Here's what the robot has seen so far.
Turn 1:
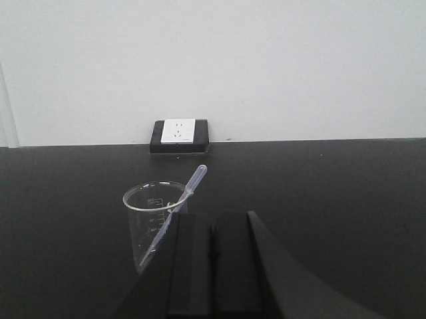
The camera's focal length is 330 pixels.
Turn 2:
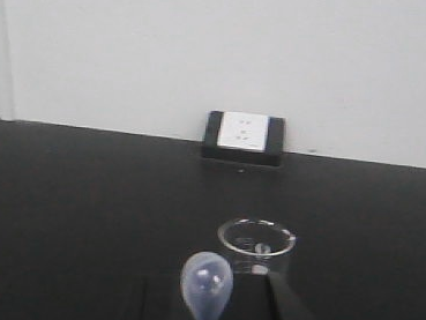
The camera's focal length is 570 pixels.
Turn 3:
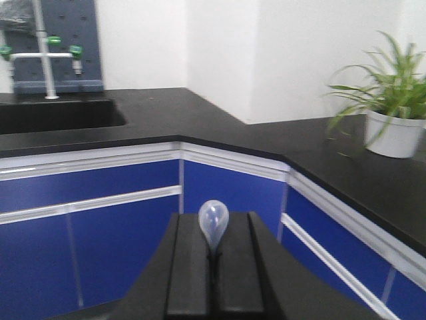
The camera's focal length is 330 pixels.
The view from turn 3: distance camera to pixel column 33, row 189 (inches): 39.5
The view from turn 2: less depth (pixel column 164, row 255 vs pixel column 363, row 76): pixel column 164, row 255
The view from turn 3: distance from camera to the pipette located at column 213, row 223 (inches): 4.2
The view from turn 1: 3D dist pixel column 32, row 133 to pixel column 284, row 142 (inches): 28.4
